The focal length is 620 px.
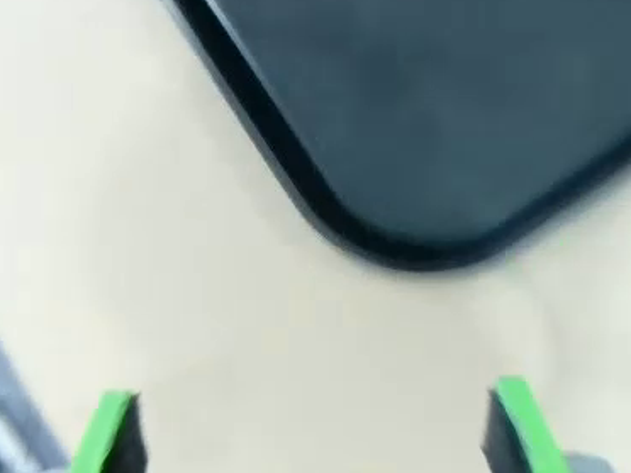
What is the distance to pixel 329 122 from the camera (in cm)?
24.1

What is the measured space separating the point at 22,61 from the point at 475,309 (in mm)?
236

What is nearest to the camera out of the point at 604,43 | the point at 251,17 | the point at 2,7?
the point at 604,43

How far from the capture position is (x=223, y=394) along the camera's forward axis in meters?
0.255

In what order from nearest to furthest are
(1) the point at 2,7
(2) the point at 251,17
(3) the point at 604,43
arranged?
(3) the point at 604,43
(2) the point at 251,17
(1) the point at 2,7

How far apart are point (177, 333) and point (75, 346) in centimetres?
5.3

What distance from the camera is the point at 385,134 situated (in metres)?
0.237

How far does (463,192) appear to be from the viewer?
233 millimetres

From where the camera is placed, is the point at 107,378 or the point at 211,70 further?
the point at 107,378

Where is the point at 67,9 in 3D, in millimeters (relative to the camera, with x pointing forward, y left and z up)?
(262, 118, 108)

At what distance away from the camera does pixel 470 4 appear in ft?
0.754

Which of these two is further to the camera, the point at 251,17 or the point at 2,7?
the point at 2,7

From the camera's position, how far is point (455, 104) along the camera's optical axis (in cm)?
23.2

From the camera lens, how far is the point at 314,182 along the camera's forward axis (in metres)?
0.239

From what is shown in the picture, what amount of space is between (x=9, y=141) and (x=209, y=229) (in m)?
0.113

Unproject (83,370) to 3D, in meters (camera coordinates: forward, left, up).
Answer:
(0.267, 0.107, -0.062)

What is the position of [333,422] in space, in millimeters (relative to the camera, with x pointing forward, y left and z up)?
(247, -7, -77)

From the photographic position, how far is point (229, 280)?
0.252 m

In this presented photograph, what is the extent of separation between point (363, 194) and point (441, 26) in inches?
2.93

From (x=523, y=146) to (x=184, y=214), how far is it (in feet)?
0.463

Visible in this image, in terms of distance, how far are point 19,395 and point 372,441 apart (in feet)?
4.035

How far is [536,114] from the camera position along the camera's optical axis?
22.7cm
